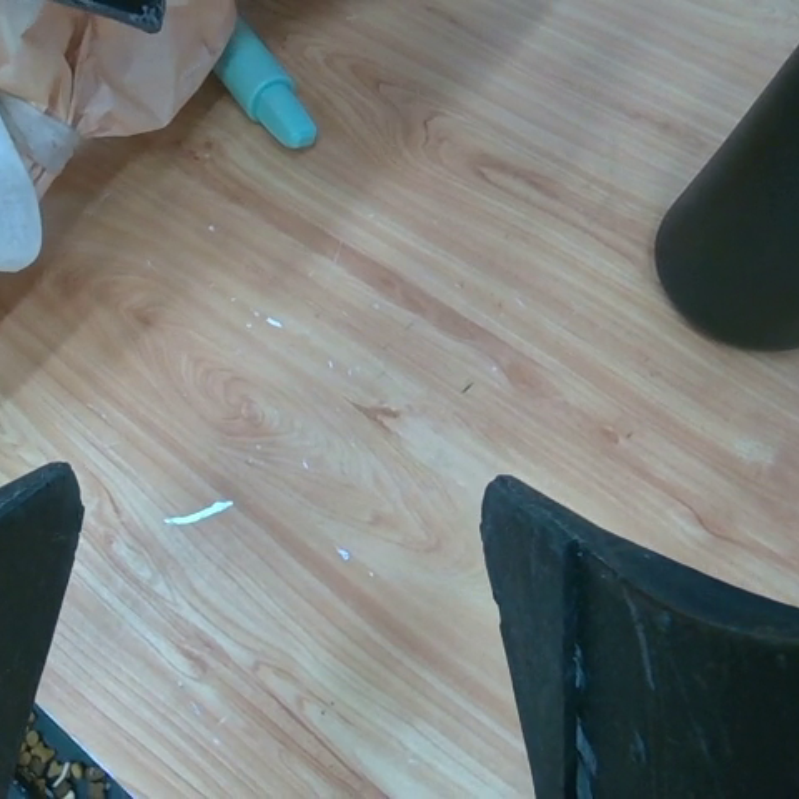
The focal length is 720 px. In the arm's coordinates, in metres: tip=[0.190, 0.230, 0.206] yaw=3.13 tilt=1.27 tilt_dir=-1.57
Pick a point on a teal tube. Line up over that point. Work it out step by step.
Teal tube: pixel (252, 74)
Where the gripper would land: (322, 594)
Error right in the picture ≈ -0.035 m
Error up in the picture ≈ 0.285 m
Picture right, in the arm's axes = (cos(yaw), sin(yaw)) = (cos(3.13), sin(3.13)) = (-1.000, 0.012)
Picture up, in the arm's axes = (-sin(yaw), cos(yaw)) = (-0.012, -1.000)
Move = error right × picture right + error up × picture up = -0.035 × (-1.000, 0.012) + 0.285 × (-0.012, -1.000) = (0.032, -0.285) m
Target = tip + move = (0.190, 0.230) + (0.032, -0.285) = (0.222, -0.055) m
Distance to move = √(0.032² + (-0.285)²) = 0.287 m
Lined up to begin with (within 0.02 m)? 0.287 ≥ 0.02, so no
